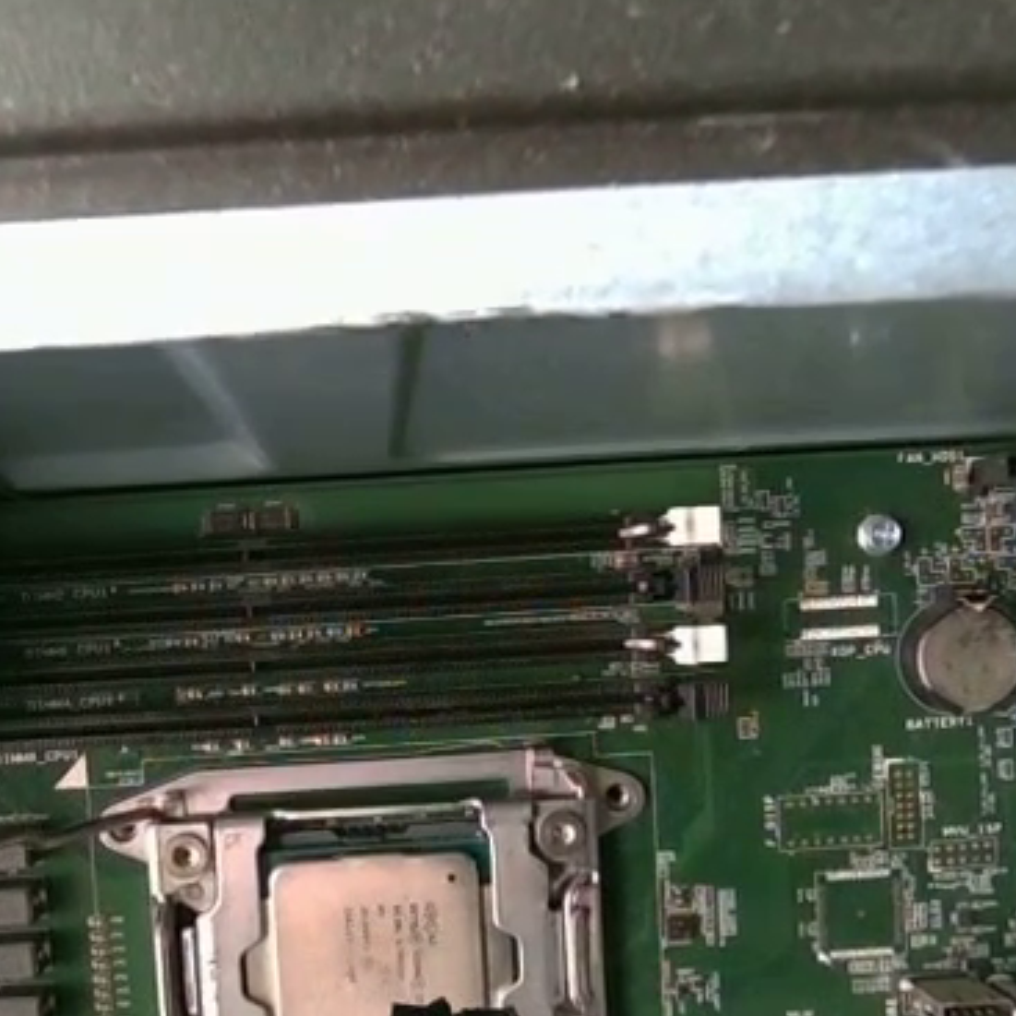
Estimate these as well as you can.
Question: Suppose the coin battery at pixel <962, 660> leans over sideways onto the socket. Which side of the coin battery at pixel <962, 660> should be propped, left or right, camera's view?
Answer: left

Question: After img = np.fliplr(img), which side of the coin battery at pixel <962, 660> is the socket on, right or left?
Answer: right

